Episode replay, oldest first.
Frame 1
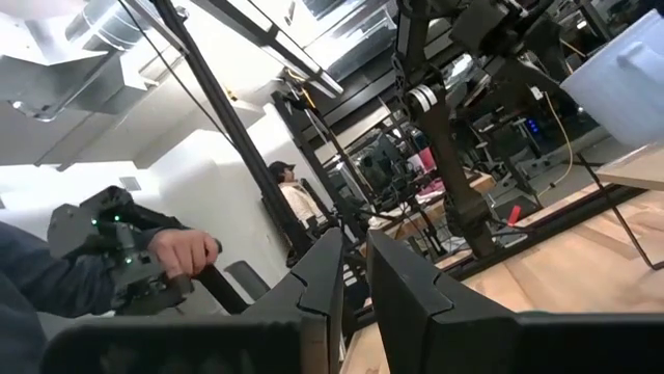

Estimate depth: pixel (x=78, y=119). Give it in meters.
Around 3.25 m

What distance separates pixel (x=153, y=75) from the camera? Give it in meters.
Around 3.10 m

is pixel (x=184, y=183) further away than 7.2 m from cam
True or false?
False

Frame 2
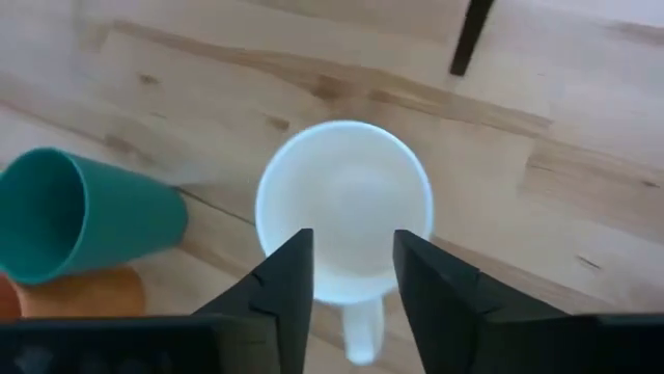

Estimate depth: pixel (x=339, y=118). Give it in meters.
Around 0.26 m

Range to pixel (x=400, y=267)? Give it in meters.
Around 0.10 m

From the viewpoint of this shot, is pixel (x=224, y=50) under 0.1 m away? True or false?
False

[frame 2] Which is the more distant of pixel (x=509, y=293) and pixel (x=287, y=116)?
Pixel (x=287, y=116)

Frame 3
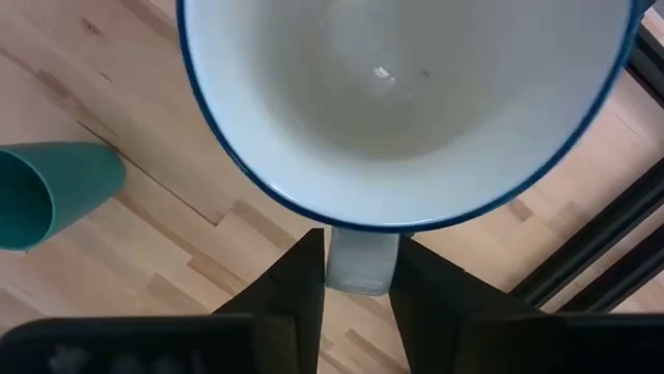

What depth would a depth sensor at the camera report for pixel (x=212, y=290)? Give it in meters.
Around 0.37 m

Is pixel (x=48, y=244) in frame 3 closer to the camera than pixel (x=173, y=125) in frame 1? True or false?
True

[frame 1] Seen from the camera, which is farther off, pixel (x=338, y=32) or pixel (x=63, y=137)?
Pixel (x=338, y=32)

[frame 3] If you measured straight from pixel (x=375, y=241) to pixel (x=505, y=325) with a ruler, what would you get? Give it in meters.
Around 0.04 m

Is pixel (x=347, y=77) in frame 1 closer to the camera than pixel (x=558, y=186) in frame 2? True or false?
False

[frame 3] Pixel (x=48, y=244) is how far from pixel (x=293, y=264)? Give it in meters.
Around 0.41 m

